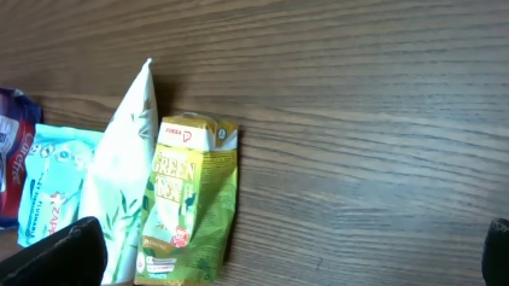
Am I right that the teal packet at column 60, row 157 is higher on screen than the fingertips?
yes
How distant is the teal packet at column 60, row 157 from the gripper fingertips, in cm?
34.6 centimetres
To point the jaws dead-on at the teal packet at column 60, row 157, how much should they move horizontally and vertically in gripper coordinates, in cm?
left by 21.8 centimetres; down by 13.3 centimetres
